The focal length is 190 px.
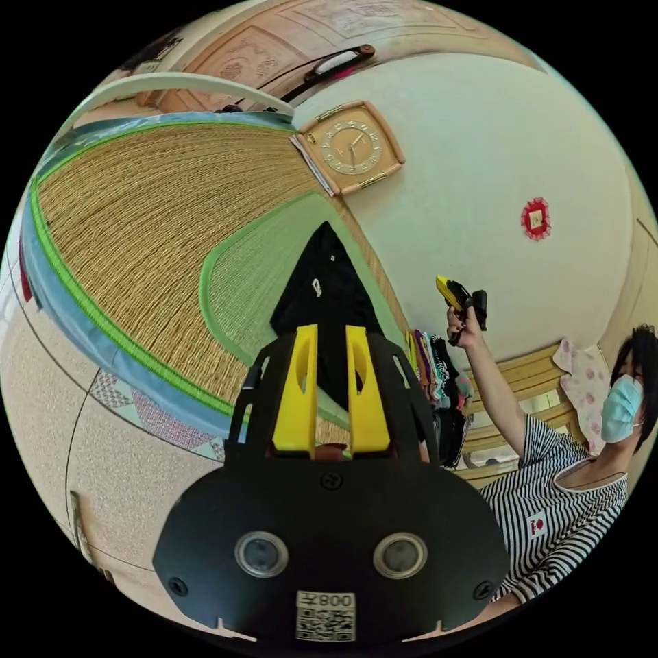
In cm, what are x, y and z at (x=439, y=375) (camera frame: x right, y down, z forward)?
(78.3, 29.6, 124.1)

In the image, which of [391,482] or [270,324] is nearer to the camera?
[391,482]

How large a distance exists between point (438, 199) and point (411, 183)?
0.627 feet

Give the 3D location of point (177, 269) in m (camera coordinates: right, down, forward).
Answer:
(-0.225, -0.096, 0.218)

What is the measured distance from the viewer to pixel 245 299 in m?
0.319

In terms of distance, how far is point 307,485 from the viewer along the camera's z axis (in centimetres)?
4.6

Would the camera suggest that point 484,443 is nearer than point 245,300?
No

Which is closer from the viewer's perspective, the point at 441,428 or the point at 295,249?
the point at 295,249

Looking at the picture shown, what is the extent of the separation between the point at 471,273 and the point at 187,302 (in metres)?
1.673

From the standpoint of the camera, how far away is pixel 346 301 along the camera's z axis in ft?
2.112

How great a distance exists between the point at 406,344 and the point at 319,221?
3.703 feet

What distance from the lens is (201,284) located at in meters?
0.249

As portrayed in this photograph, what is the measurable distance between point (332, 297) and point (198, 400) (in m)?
0.461

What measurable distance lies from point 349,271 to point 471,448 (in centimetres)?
234.9

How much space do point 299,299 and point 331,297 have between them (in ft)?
0.511

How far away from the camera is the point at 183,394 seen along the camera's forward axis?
0.198 m

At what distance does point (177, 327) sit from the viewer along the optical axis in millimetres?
207

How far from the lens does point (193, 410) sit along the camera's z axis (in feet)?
0.745

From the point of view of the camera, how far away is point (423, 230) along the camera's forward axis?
107.0cm

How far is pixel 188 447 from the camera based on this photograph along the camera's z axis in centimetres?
62.2

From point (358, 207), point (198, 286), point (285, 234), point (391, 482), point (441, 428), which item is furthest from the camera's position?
point (441, 428)

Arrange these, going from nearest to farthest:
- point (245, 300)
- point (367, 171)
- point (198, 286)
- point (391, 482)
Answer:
point (391, 482) → point (198, 286) → point (245, 300) → point (367, 171)

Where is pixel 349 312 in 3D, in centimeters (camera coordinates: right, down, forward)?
(6.2, -7.3, 64.6)
